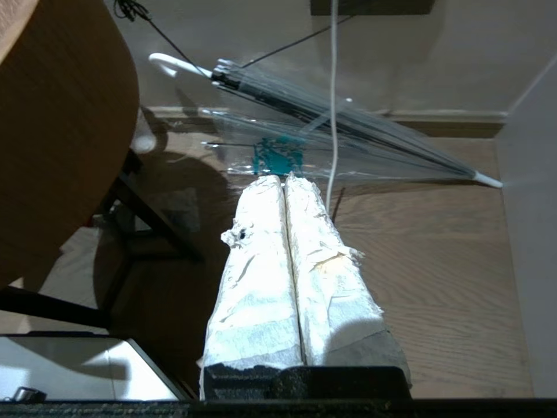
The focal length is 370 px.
Looking through the camera, the spot at pixel (142, 33) is about 0.620 metres away.
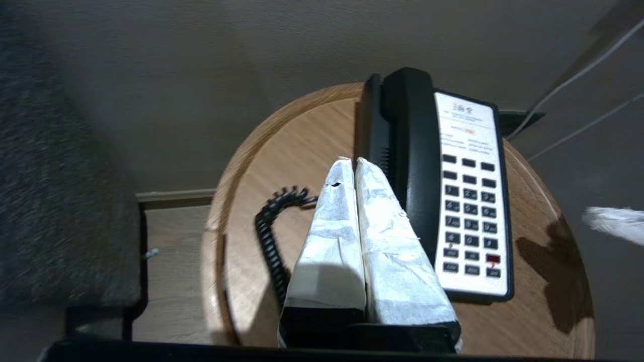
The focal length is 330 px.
Looking through the camera, the dark grey keys located at (471, 210) is about 0.312 metres away.
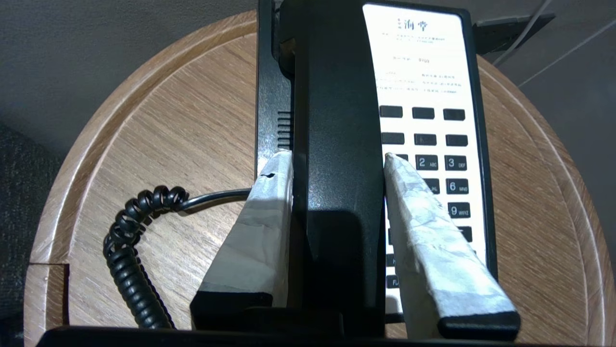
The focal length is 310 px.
Looking through the camera, the spot at pixel (66, 211) is about 0.194 metres away.
